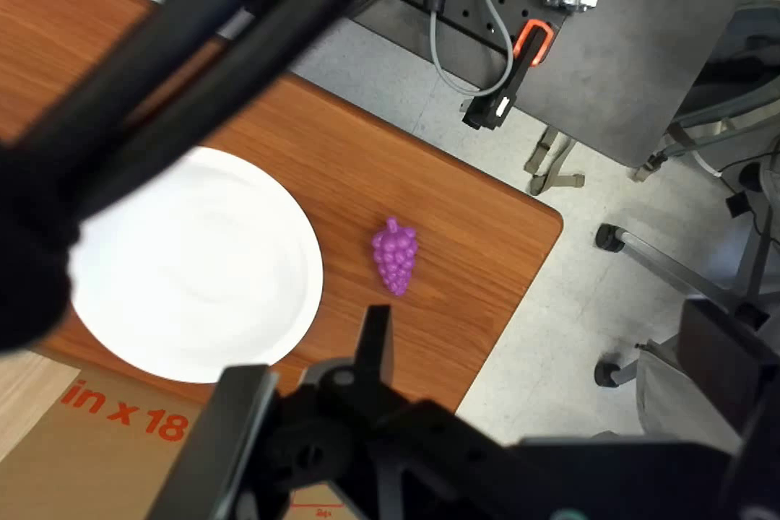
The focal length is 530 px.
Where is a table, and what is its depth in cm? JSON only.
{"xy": [482, 252], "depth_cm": 54.2}
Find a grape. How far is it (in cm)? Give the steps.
Location: (395, 256)
Opposite edges: (386, 286), (399, 223)
Size in pixels = √((399 − 386)² + (286 − 223)²) = 64 px
Real size ≈ 6.5 cm
Distance = focal length × real size ÷ size in pixels = 530 × 6.5 ÷ 64 = 53.8 cm
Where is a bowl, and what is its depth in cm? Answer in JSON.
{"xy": [214, 267], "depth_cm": 50.9}
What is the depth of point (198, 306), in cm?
51.1
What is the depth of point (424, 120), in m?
1.29
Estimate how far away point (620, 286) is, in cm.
149.3
